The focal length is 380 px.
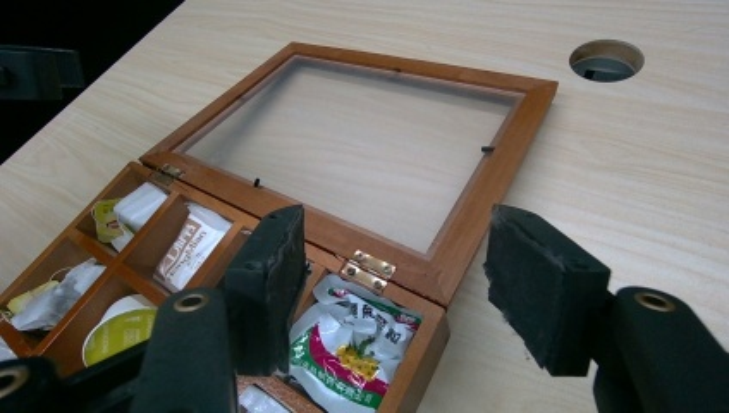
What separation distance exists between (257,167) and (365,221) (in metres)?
0.116

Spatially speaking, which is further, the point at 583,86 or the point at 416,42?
the point at 416,42

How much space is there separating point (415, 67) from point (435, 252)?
0.606 ft

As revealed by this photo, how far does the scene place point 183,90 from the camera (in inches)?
16.28

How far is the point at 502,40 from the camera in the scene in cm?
32.9

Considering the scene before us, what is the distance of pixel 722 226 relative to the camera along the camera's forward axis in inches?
8.06

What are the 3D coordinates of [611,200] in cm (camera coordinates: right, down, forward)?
(15.2, -0.3, 22.8)

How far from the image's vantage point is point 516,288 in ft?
0.284

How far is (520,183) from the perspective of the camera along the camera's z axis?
0.250 metres

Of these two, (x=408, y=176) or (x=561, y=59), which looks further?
(x=561, y=59)

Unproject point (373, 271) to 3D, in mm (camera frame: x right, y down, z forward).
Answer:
(5, 32, 186)

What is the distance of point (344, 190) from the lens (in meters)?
0.283

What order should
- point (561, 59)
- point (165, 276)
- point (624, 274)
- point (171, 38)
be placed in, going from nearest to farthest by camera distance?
1. point (624, 274)
2. point (165, 276)
3. point (561, 59)
4. point (171, 38)

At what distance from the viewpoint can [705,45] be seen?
0.272 m

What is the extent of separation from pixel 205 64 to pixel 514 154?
1.207 feet

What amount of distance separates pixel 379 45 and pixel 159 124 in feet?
0.796

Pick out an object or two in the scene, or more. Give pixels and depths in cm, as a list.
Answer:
- green-printed sachet (358, 343): 17.5 cm

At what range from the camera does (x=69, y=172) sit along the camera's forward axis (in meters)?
0.386
